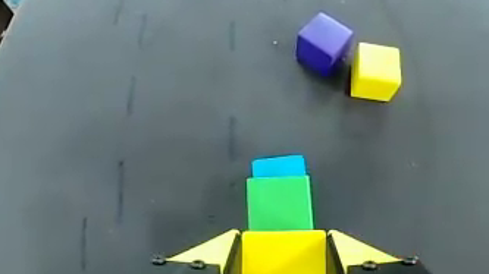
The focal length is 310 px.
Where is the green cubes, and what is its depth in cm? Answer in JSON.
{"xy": [279, 201], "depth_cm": 14.2}
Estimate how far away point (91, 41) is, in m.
0.249
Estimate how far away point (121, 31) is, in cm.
25.2
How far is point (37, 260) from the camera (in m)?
0.171
